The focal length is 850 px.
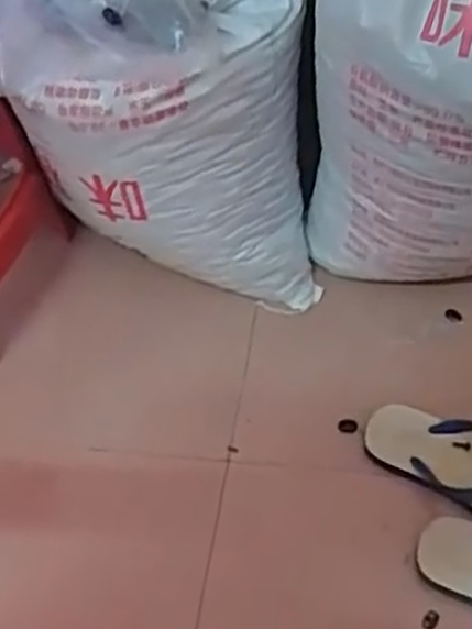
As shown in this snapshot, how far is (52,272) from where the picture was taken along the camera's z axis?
1103 mm

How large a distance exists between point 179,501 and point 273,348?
0.215 m

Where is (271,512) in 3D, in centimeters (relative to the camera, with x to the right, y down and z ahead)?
(3.8, 20.5, 90.1)

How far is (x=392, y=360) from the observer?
100.1 centimetres

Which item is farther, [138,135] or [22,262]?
[22,262]

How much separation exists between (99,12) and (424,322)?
1.676 feet

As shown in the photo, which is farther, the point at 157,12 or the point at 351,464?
the point at 351,464

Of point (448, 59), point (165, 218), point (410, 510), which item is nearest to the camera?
point (448, 59)

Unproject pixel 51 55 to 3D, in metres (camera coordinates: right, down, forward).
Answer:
(-0.188, -0.266, 0.886)

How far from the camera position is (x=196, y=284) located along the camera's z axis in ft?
3.563

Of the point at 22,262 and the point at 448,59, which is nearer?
the point at 448,59

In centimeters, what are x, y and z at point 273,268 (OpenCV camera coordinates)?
(4.7, -5.7, 105.6)

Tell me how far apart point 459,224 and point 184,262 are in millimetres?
334

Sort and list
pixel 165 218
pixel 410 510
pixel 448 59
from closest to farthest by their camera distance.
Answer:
pixel 448 59 → pixel 410 510 → pixel 165 218

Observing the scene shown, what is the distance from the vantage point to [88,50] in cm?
85.1

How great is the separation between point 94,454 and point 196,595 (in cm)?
19.6

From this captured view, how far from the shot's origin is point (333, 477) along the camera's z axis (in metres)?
0.920

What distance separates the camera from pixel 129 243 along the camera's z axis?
3.479 feet

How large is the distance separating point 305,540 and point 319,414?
5.94 inches

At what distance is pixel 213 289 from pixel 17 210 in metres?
0.258

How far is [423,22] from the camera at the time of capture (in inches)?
30.25

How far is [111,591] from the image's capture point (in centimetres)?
89.7

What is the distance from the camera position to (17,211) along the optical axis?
3.546ft
